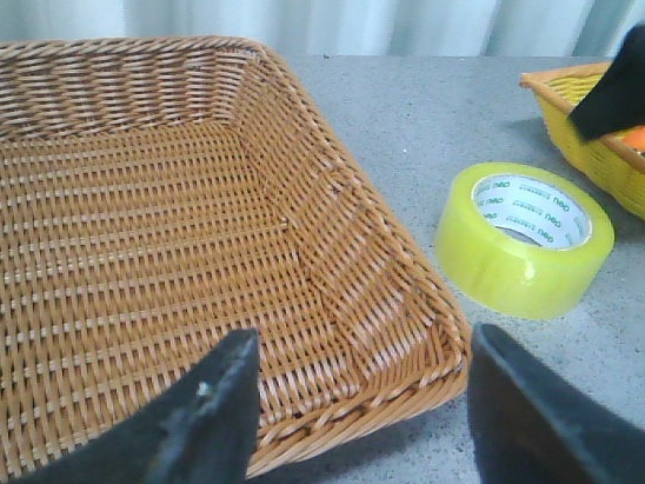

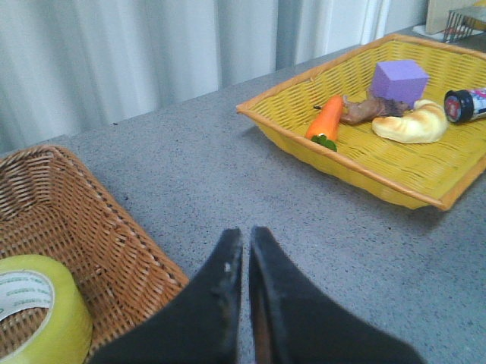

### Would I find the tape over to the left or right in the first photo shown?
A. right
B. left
A

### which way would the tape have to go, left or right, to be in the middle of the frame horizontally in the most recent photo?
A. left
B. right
B

